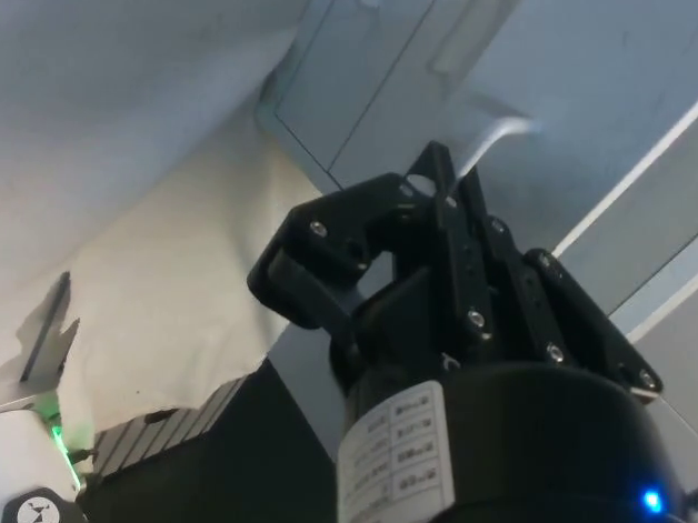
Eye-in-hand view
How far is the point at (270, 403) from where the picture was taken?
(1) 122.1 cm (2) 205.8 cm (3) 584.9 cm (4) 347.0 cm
(1) 122.1 cm
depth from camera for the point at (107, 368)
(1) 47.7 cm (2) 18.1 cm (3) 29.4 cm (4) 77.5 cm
(4) 77.5 cm
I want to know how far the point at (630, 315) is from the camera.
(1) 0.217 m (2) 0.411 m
(2) 0.411 m
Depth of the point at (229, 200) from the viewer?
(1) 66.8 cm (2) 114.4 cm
(1) 66.8 cm
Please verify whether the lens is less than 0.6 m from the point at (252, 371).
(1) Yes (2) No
(2) No
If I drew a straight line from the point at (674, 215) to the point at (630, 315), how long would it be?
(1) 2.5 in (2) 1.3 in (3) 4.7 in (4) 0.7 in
(1) 2.5 in
